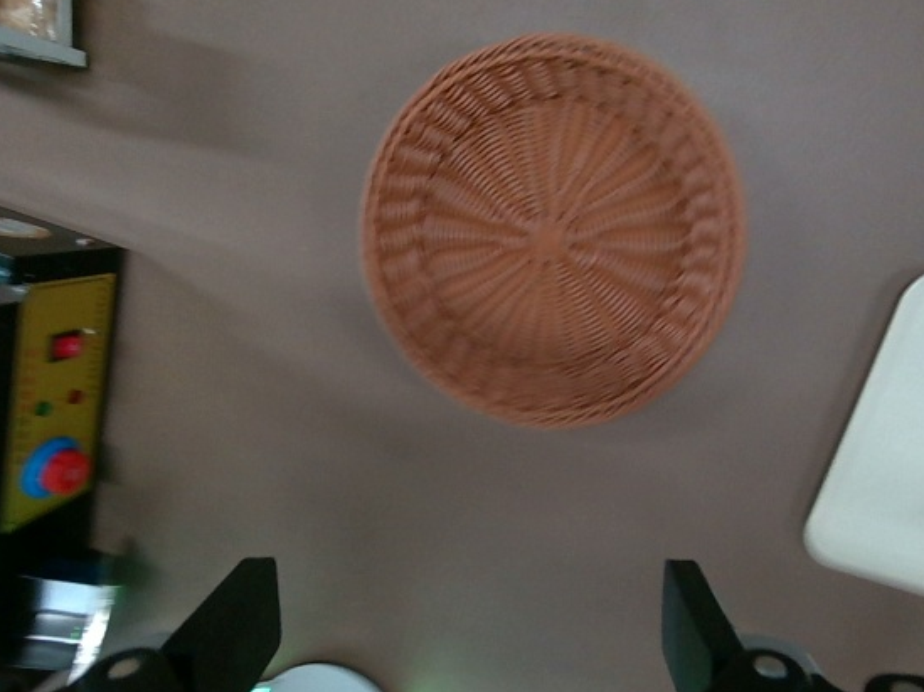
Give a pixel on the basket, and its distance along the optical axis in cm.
[552, 228], 53.5 cm

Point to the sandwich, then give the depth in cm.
No sandwich in view, so I can't say.

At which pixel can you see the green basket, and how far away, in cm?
I can't spot any green basket.

